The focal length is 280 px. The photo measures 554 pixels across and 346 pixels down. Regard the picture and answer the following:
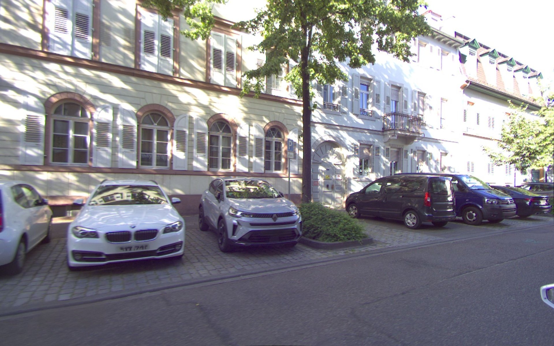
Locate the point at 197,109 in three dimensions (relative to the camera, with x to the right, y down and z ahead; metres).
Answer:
(-3.36, -2.59, 11.66)

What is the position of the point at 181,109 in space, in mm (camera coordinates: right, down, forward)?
(-3890, -2498, 11321)

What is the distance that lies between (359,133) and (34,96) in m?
14.4

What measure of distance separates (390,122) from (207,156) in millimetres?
12051

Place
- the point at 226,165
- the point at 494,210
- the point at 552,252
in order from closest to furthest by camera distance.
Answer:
1. the point at 552,252
2. the point at 494,210
3. the point at 226,165

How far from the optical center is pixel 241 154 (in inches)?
496

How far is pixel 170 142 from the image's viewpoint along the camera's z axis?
1117cm

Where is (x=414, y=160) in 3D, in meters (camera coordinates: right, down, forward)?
(9.00, -0.95, 18.88)

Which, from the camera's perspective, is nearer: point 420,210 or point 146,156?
point 420,210

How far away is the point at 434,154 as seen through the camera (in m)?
20.1

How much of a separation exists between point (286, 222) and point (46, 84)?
360 inches

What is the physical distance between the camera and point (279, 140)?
1412 centimetres

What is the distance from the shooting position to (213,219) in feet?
22.6

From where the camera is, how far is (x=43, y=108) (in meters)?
9.16

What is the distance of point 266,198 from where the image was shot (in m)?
6.23

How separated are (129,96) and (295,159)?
7536 millimetres

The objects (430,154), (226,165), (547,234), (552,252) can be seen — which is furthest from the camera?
(430,154)

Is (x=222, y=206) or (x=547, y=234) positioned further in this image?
(x=547, y=234)

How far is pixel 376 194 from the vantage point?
35.6ft

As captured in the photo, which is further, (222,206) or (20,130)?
(20,130)

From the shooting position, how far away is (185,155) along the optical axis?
37.5ft

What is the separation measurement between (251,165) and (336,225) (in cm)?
658

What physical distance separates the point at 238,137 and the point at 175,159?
2.84 meters
